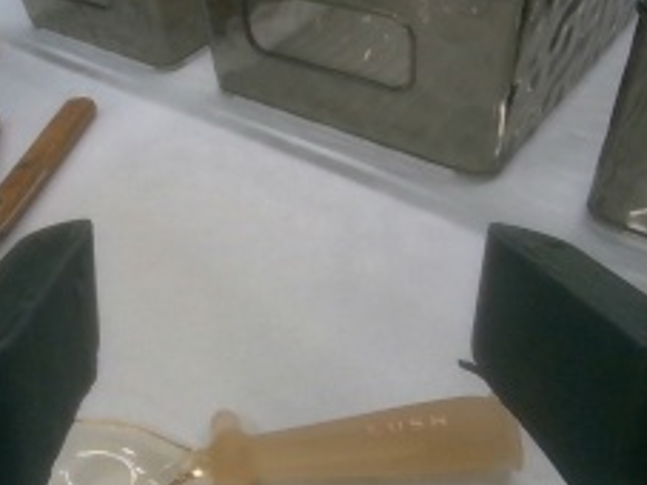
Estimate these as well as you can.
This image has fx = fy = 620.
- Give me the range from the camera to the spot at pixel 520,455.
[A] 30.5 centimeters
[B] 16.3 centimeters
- [B]
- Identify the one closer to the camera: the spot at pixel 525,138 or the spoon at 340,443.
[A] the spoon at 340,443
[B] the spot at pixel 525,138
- [A]
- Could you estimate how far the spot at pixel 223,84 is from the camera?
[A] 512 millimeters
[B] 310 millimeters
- [B]
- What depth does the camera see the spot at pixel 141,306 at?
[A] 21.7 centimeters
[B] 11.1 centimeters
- [A]
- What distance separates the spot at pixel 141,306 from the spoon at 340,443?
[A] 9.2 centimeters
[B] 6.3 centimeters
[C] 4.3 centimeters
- [A]
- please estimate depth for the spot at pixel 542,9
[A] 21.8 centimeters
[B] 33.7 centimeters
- [A]
